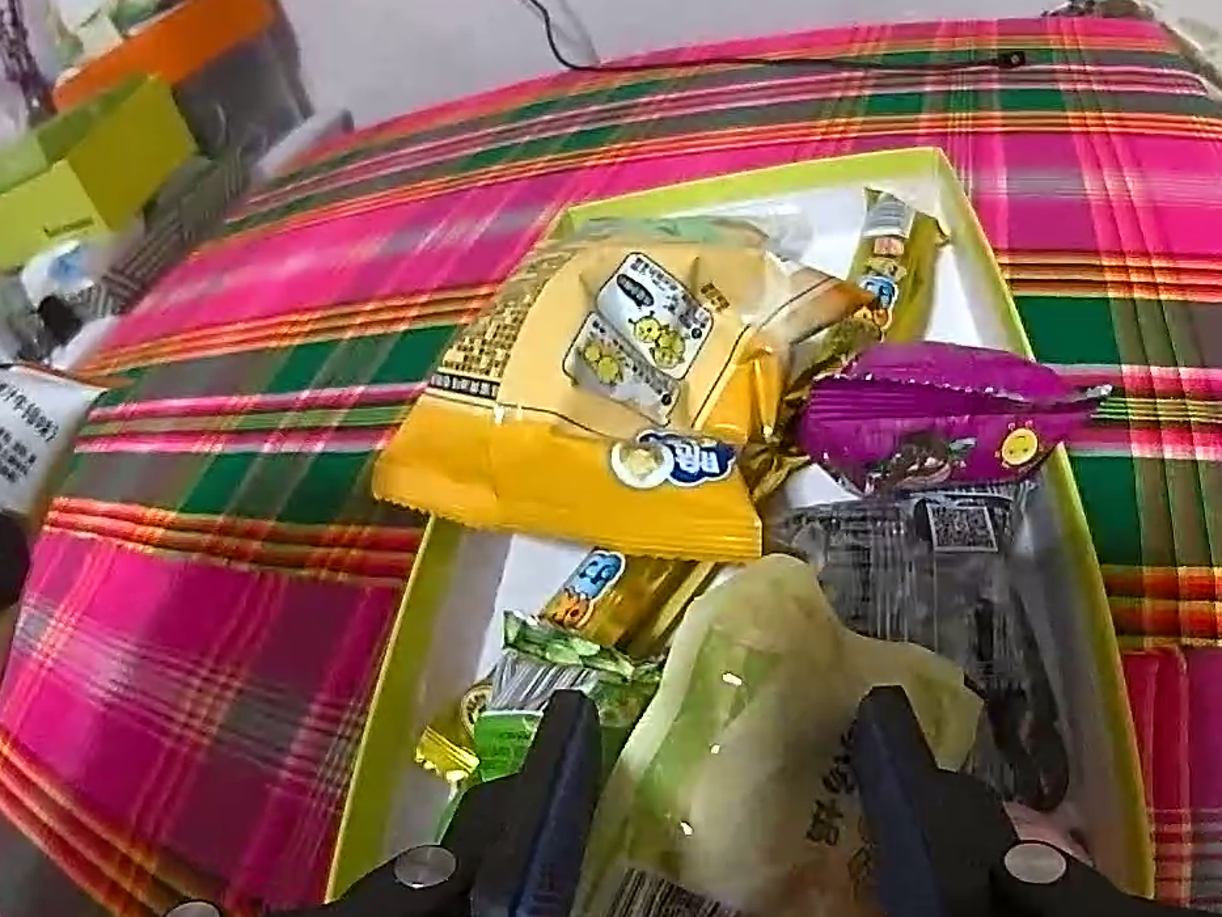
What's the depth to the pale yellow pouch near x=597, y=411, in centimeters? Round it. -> 16 centimeters
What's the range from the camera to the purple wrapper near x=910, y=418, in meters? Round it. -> 0.16 meters
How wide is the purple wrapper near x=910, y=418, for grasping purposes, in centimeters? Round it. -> 3 centimeters
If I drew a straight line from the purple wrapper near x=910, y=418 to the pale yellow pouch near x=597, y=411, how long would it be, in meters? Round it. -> 0.06 meters
